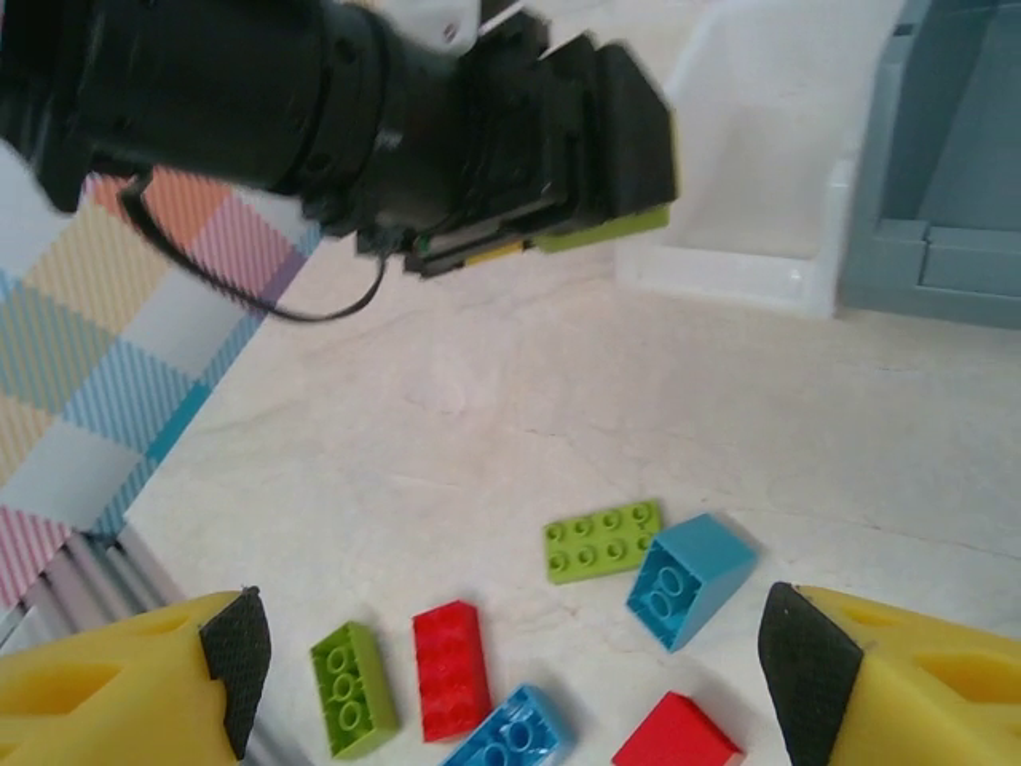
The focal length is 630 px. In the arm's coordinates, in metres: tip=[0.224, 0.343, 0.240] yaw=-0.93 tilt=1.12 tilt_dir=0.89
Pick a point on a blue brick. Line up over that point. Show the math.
Blue brick: at (691, 576)
Spot straight below the gripper: (761, 742)
Gap right in the picture ≈ -0.011 m
Gap up in the picture ≈ 0.063 m
Picture right, in the arm's axes = (cos(yaw), sin(yaw)) = (cos(-0.93), sin(-0.93)) = (0.598, -0.802)
Picture up, in the arm's axes = (-sin(yaw), cos(yaw)) = (0.802, 0.598)
Move = gap right · picture right + gap up · picture up = -0.011 · (0.598, -0.802) + 0.063 · (0.802, 0.598) = (0.044, 0.046) m
New position = tip + move = (0.224, 0.343) + (0.044, 0.046) = (0.268, 0.389) m
Length of the move = √(0.044² + 0.046²) = 0.064 m
Already lined up (within 0.02 m)? 0.064 ≥ 0.02, so no
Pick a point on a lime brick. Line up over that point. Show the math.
Lime brick: at (603, 540)
Spot straight below the gripper: (761, 742)
Gap right in the picture ≈ -0.055 m
Gap up in the picture ≈ 0.095 m
Picture right, in the arm's axes = (cos(yaw), sin(yaw)) = (cos(-0.93), sin(-0.93)) = (0.598, -0.802)
Picture up, in the arm's axes = (-sin(yaw), cos(yaw)) = (0.802, 0.598)
Move = gap right · picture right + gap up · picture up = -0.055 · (0.598, -0.802) + 0.095 · (0.802, 0.598) = (0.043, 0.101) m
New position = tip + move = (0.224, 0.343) + (0.043, 0.101) = (0.267, 0.444) m
Length of the move = √(0.043² + 0.101²) = 0.110 m
Already lined up (within 0.02 m)? 0.110 ≥ 0.02, so no
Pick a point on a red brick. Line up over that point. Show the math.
Red brick: at (450, 669)
Spot straight below the gripper: (761, 742)
Gap right in the picture ≈ -0.142 m
Gap up in the picture ≈ 0.039 m
Picture right, in the arm's axes = (cos(yaw), sin(yaw)) = (cos(-0.93), sin(-0.93)) = (0.598, -0.802)
Picture up, in the arm's axes = (-sin(yaw), cos(yaw)) = (0.802, 0.598)
Move = gap right · picture right + gap up · picture up = -0.142 · (0.598, -0.802) + 0.039 · (0.802, 0.598) = (-0.054, 0.137) m
New position = tip + move = (0.224, 0.343) + (-0.054, 0.137) = (0.170, 0.480) m
Length of the move = √((-0.054)² + 0.137²) = 0.147 m
Already lined up (within 0.02 m)? 0.147 ≥ 0.02, so no
